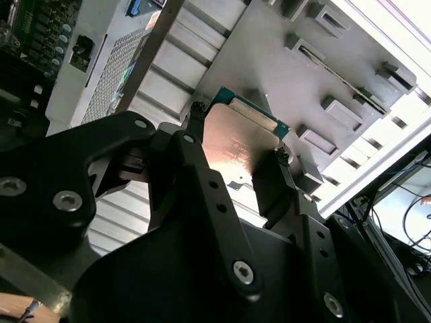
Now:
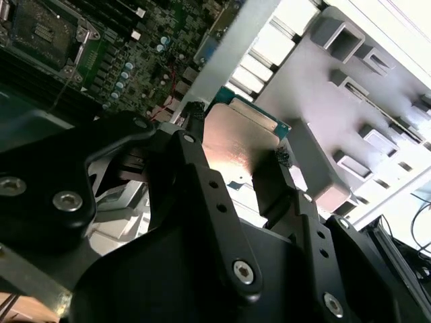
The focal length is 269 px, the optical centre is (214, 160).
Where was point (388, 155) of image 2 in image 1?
[354, 130]
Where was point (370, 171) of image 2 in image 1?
[335, 147]
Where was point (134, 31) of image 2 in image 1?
out of view
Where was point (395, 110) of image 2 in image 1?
[358, 79]
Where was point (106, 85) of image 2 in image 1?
[46, 51]
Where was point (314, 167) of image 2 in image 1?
hidden
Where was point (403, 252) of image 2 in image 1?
[395, 247]
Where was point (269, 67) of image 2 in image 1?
[222, 32]
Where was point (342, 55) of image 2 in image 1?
[291, 13]
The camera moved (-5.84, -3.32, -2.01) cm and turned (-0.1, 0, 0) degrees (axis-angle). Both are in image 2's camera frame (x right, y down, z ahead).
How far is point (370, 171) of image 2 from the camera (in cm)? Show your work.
Same point in image 1: (335, 147)
Lens distortion: small
With the camera's turn undone = (335, 147) rotated by (0.1, 0, 0) degrees = (335, 147)
Shift in x = 335 - 370 = -35 px
Pixels from centre = 335 - 214 = 121 px
Depth = (focal length * move right - pixels from centre * move ahead) / shift = (269 * (-5.84) - 121 * (-2.01)) / (-35) = (-1570.96 - (-243.21)) / (-35) = -1327.75 / (-35) = 37.9 cm
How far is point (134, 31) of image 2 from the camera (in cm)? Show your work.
Same point in image 1: out of view, so can't triangulate
Depth by eye: about 26.4 cm
